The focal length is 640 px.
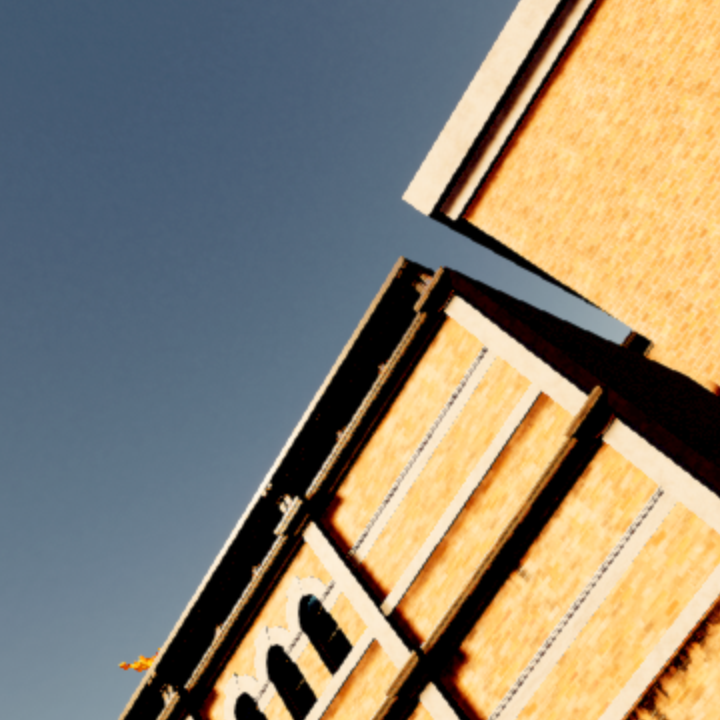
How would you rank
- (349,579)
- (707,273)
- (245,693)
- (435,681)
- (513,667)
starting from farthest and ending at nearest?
(245,693)
(349,579)
(435,681)
(513,667)
(707,273)

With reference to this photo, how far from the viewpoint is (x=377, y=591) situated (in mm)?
9115

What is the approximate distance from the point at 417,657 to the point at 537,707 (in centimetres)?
153

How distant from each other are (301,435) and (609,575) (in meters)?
4.89

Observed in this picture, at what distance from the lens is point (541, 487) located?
7485 millimetres

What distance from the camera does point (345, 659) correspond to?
9547 millimetres

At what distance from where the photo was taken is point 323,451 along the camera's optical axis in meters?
10.1

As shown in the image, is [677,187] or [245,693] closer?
[677,187]

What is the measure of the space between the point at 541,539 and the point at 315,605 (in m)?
4.01

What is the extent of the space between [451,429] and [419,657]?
9.17 feet

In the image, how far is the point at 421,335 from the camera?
9.12m

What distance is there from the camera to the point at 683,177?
22.9 feet

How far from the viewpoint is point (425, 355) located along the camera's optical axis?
29.9 ft

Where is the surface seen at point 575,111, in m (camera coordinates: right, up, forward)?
(2.90, 3.34, 8.03)

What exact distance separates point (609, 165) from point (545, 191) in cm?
90

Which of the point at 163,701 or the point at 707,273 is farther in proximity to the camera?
the point at 163,701

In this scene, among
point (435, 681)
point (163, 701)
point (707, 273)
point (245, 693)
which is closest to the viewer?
point (707, 273)

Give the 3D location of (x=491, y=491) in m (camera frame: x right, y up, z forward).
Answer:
(1.71, -1.64, 8.12)

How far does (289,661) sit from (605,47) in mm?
9922

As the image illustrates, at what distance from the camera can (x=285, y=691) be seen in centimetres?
1017

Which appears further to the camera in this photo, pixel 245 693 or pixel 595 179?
pixel 245 693

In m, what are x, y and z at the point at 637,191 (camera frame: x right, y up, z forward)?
(3.41, 2.07, 7.33)

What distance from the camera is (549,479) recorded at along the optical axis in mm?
7430
